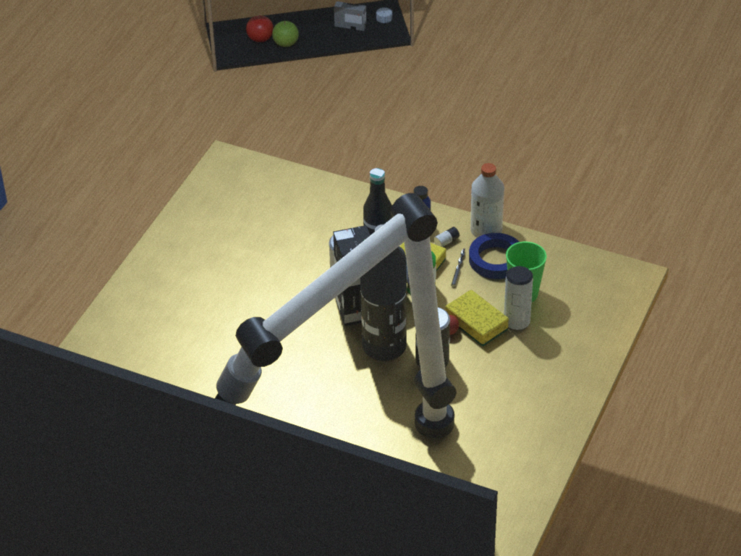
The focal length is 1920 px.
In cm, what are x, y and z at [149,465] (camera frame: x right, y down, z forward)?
(-37.6, 31.8, 326.2)

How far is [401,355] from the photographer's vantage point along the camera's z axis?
3783 mm

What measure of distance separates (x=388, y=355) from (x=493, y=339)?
21.7cm

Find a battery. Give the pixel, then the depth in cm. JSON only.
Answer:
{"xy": [446, 237], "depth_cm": 398.9}

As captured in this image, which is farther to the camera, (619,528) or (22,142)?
(22,142)

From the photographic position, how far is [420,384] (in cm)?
356.8

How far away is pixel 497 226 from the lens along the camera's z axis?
3.998 metres

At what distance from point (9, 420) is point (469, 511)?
2.876 ft

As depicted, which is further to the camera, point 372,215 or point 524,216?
point 524,216

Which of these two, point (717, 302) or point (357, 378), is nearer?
point (357, 378)

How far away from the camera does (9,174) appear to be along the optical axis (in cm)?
511.1

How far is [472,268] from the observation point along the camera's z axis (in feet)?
12.960

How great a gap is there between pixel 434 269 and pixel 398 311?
0.203 metres

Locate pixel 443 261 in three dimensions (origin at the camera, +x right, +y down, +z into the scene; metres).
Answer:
(0.152, -0.034, 3.968)

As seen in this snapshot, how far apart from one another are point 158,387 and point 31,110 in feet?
7.741

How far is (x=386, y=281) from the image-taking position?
3.620 metres

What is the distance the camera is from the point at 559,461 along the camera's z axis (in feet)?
11.756

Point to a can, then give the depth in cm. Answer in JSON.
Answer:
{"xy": [518, 297], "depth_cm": 375.7}

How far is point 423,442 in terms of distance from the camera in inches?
142.57
